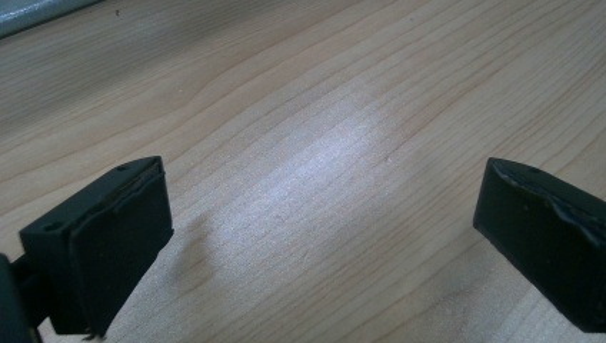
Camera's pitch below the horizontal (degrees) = 66
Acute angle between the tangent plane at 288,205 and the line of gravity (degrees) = 90
